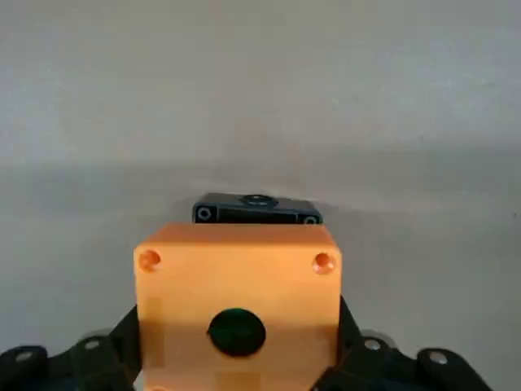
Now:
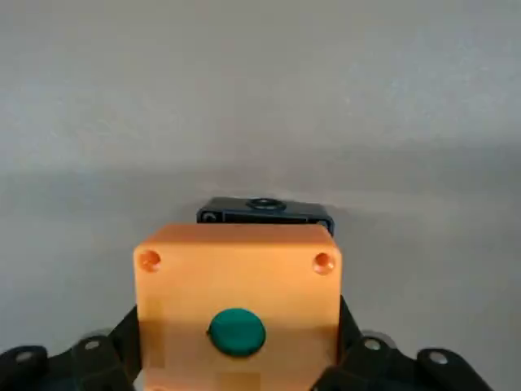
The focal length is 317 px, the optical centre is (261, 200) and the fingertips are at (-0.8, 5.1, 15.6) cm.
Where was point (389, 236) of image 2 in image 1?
[378, 233]
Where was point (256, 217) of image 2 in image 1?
[250, 213]
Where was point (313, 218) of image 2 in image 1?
[303, 214]
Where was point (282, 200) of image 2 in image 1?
[274, 197]
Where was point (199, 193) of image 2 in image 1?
[194, 189]
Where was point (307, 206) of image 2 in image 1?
[298, 202]
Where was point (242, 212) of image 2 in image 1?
[235, 207]
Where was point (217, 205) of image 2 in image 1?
[211, 200]
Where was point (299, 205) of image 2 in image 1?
[290, 202]
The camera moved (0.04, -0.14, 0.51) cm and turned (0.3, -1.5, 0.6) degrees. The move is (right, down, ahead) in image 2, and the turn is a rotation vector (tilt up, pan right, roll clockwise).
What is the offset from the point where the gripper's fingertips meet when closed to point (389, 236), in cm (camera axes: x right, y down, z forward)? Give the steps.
Match in image 1: (378, 233)
Lens distortion: small
With the camera's turn undone = (378, 233) rotated by (-0.3, 1.5, -0.6) degrees = (388, 234)
Shift in y = 234 - 236 = -2 px, too small to triangulate
Depth by eye: about 19.0 cm
Right of the camera = (x - centre x) * depth / focal length = (389 - 261) * 19.0 / 317 = 7.7 cm
Down from the camera = (y - centre y) * depth / focal length = (236 - 200) * 19.0 / 317 = 2.2 cm
Offset = (right, down, depth) - fingertips = (7.7, 2.2, 19.0) - (-0.8, 5.1, 15.6) = (8.5, -2.9, 3.4) cm
Between the fingers? no
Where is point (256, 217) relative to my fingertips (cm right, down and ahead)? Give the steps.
Match in image 1: (250, 213)
Lens distortion: small
With the camera's turn undone = (250, 213) rotated by (-0.3, 1.5, -0.6) degrees = (258, 215)
Shift in x = 258 - 256 = 2 px, too small to triangulate
Depth by eye: about 15.9 cm
Right of the camera = (x - centre x) * depth / focal length = (256 - 261) * 15.9 / 317 = -0.3 cm
Down from the camera = (y - centre y) * depth / focal length = (217 - 200) * 15.9 / 317 = 0.9 cm
Offset = (right, down, depth) - fingertips = (-0.3, 0.9, 15.9) - (-0.8, 5.1, 15.6) = (0.5, -4.2, 0.3) cm
Between the fingers? no
